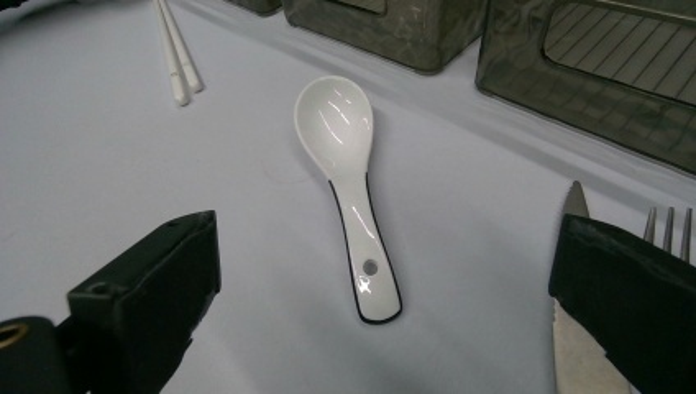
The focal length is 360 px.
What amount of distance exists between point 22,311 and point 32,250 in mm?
37

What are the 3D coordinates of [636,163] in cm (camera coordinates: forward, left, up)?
(16.3, -13.3, 1.5)

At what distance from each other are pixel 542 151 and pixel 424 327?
0.106 m

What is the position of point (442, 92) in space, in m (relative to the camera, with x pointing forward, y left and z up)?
(0.214, -0.057, 0.062)

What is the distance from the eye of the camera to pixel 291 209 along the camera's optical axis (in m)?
0.177

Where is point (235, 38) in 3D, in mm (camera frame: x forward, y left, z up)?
(297, 94, 132)

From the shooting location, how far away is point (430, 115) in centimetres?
20.3

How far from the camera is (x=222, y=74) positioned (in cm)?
26.5

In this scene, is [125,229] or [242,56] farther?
[242,56]

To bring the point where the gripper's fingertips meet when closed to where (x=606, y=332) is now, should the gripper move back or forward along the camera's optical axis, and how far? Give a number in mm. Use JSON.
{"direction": "back", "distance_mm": 41}

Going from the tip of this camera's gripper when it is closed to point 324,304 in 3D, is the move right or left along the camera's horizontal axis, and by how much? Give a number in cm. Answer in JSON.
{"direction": "left", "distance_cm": 1.8}

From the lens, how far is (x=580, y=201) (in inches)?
6.06

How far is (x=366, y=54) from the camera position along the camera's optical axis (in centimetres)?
25.0

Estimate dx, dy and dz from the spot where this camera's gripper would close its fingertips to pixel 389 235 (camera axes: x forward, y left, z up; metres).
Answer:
(0.047, -0.010, -0.011)

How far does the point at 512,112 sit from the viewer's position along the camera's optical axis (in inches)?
7.65

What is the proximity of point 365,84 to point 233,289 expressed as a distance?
5.86 inches

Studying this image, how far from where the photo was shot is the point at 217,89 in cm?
25.3

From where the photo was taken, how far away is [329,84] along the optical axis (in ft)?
0.674

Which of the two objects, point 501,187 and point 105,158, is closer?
point 501,187

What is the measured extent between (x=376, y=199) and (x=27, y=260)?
0.598 ft

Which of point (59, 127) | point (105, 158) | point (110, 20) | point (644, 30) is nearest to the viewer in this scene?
point (644, 30)

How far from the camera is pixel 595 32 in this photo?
0.485ft

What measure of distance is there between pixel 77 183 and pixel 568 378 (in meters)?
0.264

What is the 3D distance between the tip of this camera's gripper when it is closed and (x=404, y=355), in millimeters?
54

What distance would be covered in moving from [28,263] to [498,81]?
0.266 metres

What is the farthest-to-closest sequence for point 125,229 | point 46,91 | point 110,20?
point 110,20 > point 46,91 > point 125,229

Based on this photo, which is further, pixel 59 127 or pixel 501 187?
pixel 59 127
